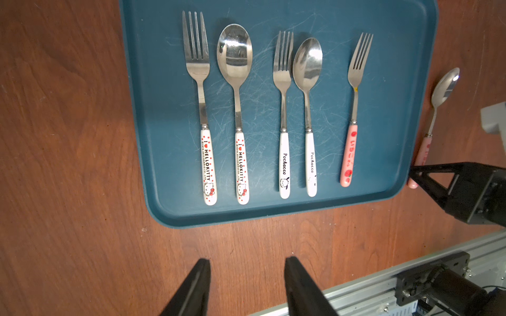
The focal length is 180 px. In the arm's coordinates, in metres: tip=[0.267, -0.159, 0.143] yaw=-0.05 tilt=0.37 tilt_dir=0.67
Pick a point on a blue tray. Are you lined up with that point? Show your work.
Blue tray: pixel (401, 22)
Spot straight below the gripper: (221, 179)
Gap right in the picture: about 0.243 m
Gap up in the picture: about 0.181 m
Picture right, in the arm's axes = (cos(yaw), sin(yaw)) = (cos(-0.05), sin(-0.05)) = (0.999, -0.050)
Picture up, in the arm's axes = (-sin(yaw), cos(yaw)) = (0.050, 0.999)
Move = gap right * picture right + gap up * picture up = 0.243 * (0.999, -0.050) + 0.181 * (0.050, 0.999) = (0.252, 0.169) m
Goal = tip + move = (0.267, -0.159) + (0.252, 0.169) = (0.519, 0.010) m
Distance to move = sqrt(0.252^2 + 0.169^2) = 0.303 m
Lined up (within 0.02 m)? 0.303 >= 0.02, so no
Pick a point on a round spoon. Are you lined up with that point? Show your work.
Round spoon: pixel (443, 89)
Spot straight below the gripper: (221, 179)
Gap right in the picture: about 0.338 m
Gap up in the picture: about 0.105 m
Picture right, in the arm's axes = (cos(yaw), sin(yaw)) = (cos(-0.05), sin(-0.05)) = (0.999, -0.050)
Picture up, in the arm's axes = (-sin(yaw), cos(yaw)) = (0.050, 0.999)
Move = gap right * picture right + gap up * picture up = 0.338 * (0.999, -0.050) + 0.105 * (0.050, 0.999) = (0.343, 0.088) m
Goal = tip + move = (0.267, -0.159) + (0.343, 0.088) = (0.610, -0.071) m
Distance to move = sqrt(0.343^2 + 0.088^2) = 0.354 m
Lined up (within 0.02 m)? 0.354 >= 0.02, so no
